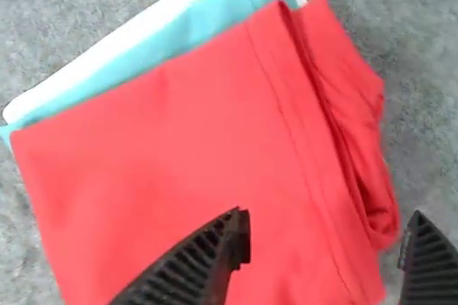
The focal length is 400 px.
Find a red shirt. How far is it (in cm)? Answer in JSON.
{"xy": [185, 190], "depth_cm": 20.3}
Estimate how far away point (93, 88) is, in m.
0.220
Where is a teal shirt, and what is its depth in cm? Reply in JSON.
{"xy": [168, 36], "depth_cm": 21.3}
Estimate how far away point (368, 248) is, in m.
0.185
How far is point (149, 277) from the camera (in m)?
0.097
